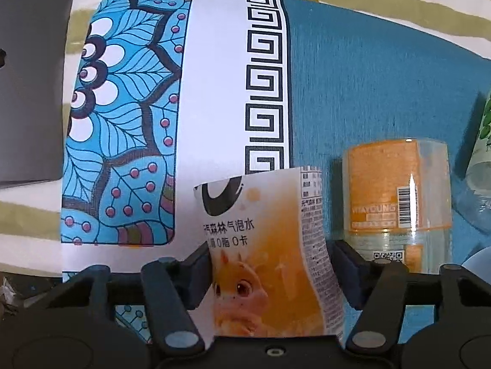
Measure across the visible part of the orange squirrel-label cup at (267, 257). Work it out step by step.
True span ≈ 4.6 cm
Edge pixels: (213, 265), (326, 249)
Apparent span = sqrt((326 - 213)^2 + (265 - 249)^2) = 114 px
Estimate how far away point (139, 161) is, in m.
0.160
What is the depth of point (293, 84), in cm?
18.7
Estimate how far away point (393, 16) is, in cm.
44.6
